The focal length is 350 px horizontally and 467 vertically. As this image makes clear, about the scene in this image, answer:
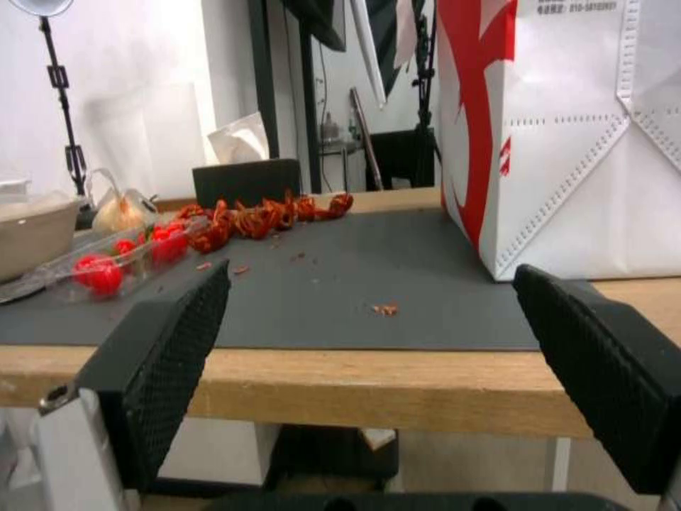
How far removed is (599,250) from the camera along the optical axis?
0.266 metres

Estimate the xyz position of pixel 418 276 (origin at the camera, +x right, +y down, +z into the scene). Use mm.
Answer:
(70, 14, 314)

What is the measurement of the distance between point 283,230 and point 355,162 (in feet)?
6.286

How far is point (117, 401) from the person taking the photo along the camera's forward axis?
67 mm

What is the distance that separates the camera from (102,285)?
13.18 inches

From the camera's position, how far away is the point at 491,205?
0.280 meters

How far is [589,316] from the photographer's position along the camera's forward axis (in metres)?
0.087

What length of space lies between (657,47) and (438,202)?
0.371 metres

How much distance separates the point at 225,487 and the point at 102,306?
3.298ft

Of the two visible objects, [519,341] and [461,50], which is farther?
[461,50]

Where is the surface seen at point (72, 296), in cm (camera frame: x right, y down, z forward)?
(-27.6, 3.1, 34.5)

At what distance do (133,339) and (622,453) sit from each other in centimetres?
11.4

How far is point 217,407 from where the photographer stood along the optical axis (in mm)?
208

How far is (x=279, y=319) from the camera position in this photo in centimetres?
26.6

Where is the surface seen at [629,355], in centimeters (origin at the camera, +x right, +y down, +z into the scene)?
(6.3, 1.6, 7.4)

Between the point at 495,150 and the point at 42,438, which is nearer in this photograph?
the point at 42,438

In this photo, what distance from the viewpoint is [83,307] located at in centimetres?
33.1

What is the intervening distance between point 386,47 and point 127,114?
0.900 metres

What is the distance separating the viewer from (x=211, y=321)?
106 millimetres

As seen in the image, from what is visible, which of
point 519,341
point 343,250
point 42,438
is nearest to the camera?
point 42,438

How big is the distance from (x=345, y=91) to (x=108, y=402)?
2880mm

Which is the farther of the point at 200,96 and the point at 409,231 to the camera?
the point at 200,96

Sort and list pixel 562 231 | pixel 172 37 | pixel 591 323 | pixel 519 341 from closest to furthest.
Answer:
pixel 591 323 → pixel 519 341 → pixel 562 231 → pixel 172 37
